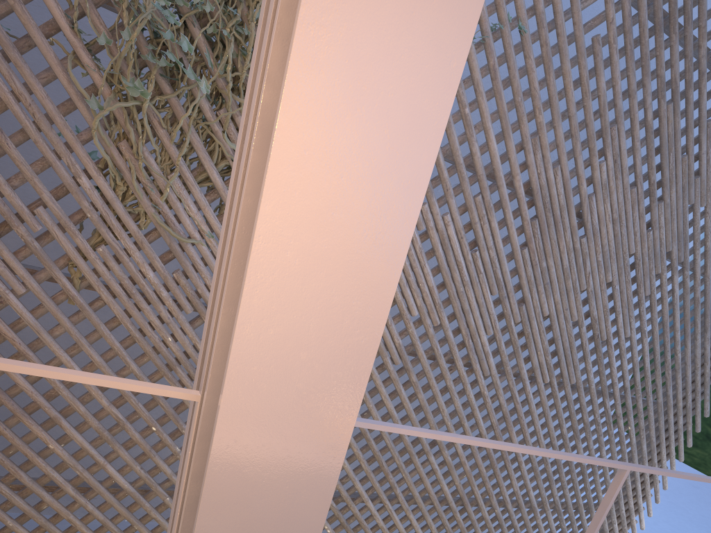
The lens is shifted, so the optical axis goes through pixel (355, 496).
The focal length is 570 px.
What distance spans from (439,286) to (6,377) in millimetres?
2408

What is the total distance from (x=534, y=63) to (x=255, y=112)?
2.18 meters

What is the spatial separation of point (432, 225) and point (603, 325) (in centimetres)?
123

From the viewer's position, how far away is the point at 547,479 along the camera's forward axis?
3503mm

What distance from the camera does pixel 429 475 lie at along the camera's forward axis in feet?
9.95

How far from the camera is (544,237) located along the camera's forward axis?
2545mm

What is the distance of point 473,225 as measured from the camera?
2369mm

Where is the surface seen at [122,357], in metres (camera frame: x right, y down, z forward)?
(-0.81, -0.48, 1.99)

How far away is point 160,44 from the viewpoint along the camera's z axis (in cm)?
159

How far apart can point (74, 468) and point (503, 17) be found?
2.22 m

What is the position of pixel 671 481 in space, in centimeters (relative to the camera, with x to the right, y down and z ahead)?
(527, -24, 954)

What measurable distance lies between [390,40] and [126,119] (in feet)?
5.14

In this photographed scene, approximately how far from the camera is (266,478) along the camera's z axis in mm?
623

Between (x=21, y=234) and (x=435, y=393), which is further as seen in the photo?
(x=435, y=393)

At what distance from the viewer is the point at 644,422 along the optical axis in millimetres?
3676

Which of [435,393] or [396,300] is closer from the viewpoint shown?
[396,300]

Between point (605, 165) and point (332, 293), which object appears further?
point (605, 165)

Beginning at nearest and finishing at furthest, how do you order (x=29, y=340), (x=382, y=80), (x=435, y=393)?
1. (x=382, y=80)
2. (x=435, y=393)
3. (x=29, y=340)

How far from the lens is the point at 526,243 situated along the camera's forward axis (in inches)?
100

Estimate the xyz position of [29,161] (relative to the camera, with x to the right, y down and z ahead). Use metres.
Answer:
(-1.57, -1.61, 2.75)

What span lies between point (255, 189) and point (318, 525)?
1.18ft

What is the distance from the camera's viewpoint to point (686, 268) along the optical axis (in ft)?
10.0

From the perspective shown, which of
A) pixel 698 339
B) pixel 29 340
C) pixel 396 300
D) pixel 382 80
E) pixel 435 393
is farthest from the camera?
pixel 698 339
